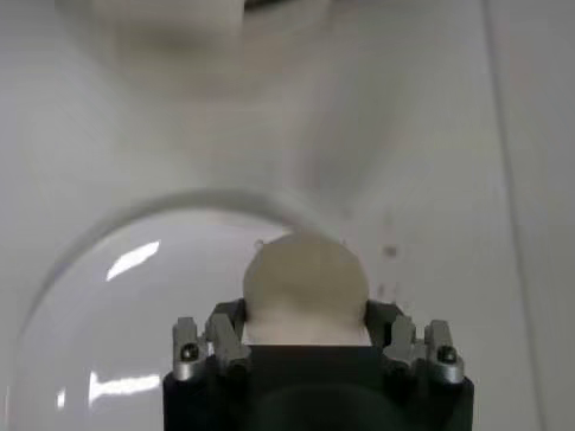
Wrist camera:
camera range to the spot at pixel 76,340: 34 cm
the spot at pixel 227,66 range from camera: 40 cm
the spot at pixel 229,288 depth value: 37 cm
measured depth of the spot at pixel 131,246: 35 cm
